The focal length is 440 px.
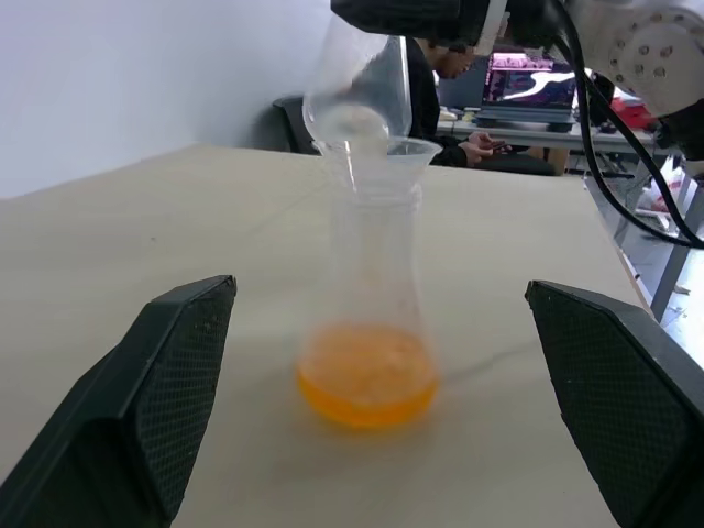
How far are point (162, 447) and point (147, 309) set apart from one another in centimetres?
2.3

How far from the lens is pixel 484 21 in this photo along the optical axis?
22.9 centimetres

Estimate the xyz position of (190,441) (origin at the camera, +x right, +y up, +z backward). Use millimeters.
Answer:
(-28, -30, -74)

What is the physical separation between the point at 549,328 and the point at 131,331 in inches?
3.20

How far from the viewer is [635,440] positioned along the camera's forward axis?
0.065 meters

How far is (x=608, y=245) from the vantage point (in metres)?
0.500

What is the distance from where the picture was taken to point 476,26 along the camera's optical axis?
0.756 feet

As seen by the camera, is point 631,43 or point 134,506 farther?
point 631,43

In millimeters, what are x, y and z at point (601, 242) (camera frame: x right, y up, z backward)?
(295, 27, -510)

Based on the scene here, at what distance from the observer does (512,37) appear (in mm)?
246

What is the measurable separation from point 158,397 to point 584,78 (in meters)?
0.282

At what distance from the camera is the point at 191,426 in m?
0.074

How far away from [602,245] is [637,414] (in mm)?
502

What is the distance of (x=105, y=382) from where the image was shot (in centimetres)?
6.0

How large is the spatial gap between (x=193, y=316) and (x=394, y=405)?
184 millimetres

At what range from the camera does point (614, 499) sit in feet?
0.227

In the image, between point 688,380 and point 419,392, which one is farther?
point 419,392

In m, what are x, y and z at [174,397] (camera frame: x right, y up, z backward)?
(-0.028, -0.021, -0.067)

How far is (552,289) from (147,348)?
79mm

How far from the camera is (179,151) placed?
0.868 m
